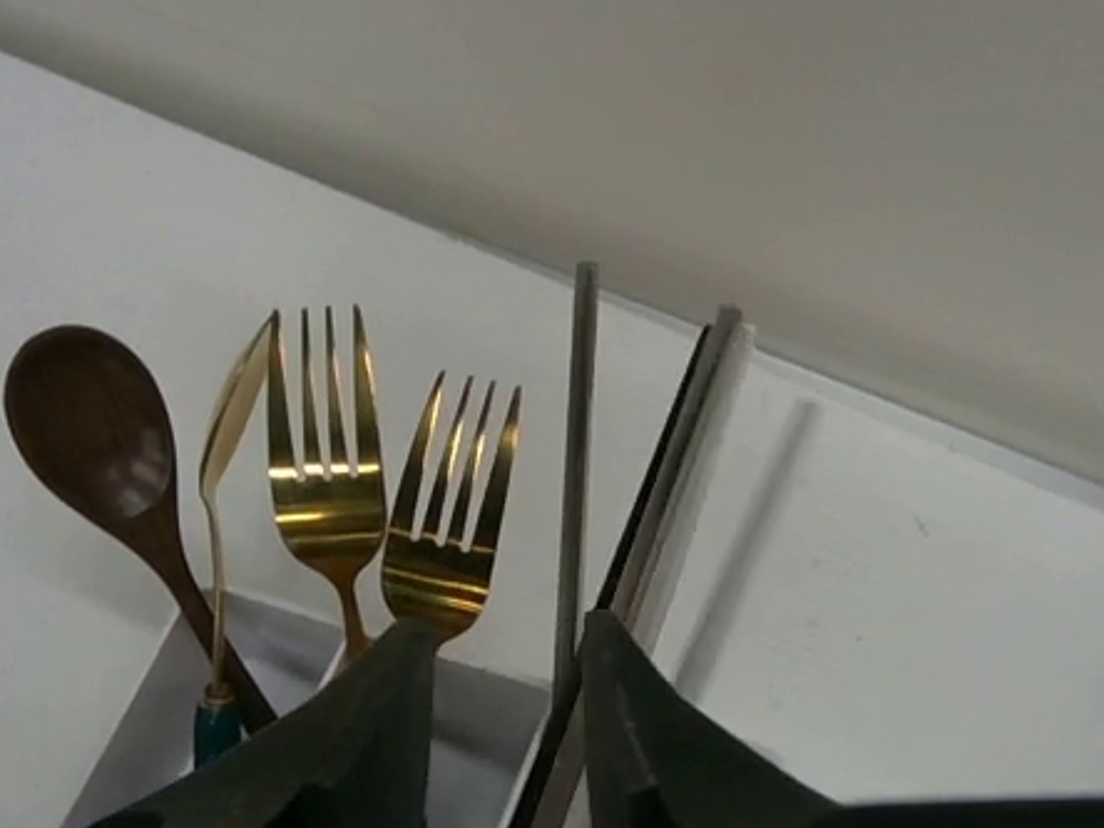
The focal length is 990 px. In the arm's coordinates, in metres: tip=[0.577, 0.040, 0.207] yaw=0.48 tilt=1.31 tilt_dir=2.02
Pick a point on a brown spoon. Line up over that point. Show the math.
Brown spoon: at (85, 414)
Going straight down, the gripper lands at: (470, 804)
Gap right in the picture: about -0.090 m
Gap up in the picture: about 0.065 m
Picture right, in the arm's axes = (cos(yaw), sin(yaw)) = (cos(0.48), sin(0.48)) = (0.887, 0.462)
Picture up, in the arm's axes = (-sin(yaw), cos(yaw)) = (-0.462, 0.887)
Move = gap right * picture right + gap up * picture up = -0.090 * (0.887, 0.462) + 0.065 * (-0.462, 0.887) = (-0.110, 0.016) m
New position = tip + move = (0.577, 0.040) + (-0.110, 0.016) = (0.467, 0.056) m
Distance to move = sqrt((-0.110)^2 + 0.016^2) = 0.111 m
Lined up to begin with (within 0.02 m)? 0.111 >= 0.02, so no
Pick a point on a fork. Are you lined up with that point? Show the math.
Fork: at (329, 503)
Going straight down, the gripper lands at: (470, 804)
Gap right in the picture: about -0.033 m
Gap up in the picture: about 0.042 m
Picture right, in the arm's axes = (cos(yaw), sin(yaw)) = (cos(0.48), sin(0.48)) = (0.887, 0.462)
Picture up, in the arm's axes = (-sin(yaw), cos(yaw)) = (-0.462, 0.887)
Move = gap right * picture right + gap up * picture up = -0.033 * (0.887, 0.462) + 0.042 * (-0.462, 0.887) = (-0.049, 0.022) m
New position = tip + move = (0.577, 0.040) + (-0.049, 0.022) = (0.528, 0.062) m
Distance to move = sqrt((-0.049)^2 + 0.022^2) = 0.054 m
Lined up (within 0.02 m)? 0.054 >= 0.02, so no
